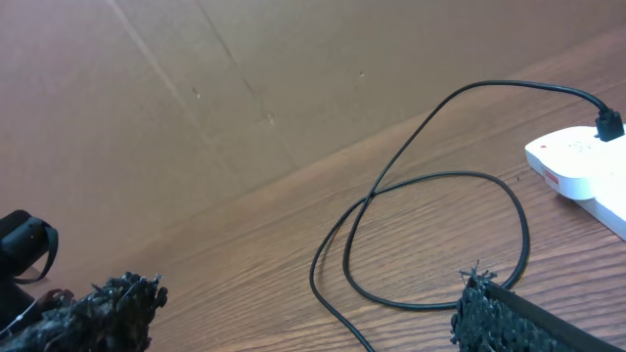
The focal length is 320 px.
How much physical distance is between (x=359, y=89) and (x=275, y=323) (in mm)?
419

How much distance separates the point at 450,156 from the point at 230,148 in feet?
1.403

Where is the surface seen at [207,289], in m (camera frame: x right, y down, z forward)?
(-0.151, 0.170, 0.468)

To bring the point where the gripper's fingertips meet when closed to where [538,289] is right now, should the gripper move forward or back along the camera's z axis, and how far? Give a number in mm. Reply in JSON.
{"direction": "forward", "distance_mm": 145}

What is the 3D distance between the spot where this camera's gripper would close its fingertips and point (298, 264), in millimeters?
326

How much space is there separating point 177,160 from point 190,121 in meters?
0.100

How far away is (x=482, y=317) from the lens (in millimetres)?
84

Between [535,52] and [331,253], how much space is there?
1.589ft

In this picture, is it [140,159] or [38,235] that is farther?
[140,159]

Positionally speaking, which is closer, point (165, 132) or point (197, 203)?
point (165, 132)

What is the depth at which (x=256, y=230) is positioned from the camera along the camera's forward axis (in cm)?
54.2

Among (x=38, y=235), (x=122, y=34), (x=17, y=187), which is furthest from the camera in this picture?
(x=17, y=187)

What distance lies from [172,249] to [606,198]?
0.672 m

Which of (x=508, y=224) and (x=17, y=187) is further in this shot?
(x=17, y=187)

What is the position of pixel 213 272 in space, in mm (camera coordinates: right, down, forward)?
(-152, 154, 499)

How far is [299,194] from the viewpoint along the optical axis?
1.877 feet

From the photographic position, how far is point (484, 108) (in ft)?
1.617

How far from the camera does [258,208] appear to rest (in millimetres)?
608

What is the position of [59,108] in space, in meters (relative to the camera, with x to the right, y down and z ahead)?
(-0.522, -0.139, 0.653)

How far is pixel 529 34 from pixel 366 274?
0.487 m

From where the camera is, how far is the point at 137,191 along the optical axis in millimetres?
736

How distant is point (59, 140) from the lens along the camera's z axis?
2.261ft

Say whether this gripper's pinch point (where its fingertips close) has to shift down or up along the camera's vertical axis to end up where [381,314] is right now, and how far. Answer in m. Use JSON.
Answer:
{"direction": "down", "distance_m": 0.093}

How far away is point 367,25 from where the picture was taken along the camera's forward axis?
1.755 feet

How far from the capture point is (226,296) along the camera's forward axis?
0.432 metres

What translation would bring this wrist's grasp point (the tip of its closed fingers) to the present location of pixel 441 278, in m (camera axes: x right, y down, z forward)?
(0.121, 0.060, 0.195)

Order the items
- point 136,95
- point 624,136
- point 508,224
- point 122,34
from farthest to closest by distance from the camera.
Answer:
point 136,95, point 122,34, point 508,224, point 624,136
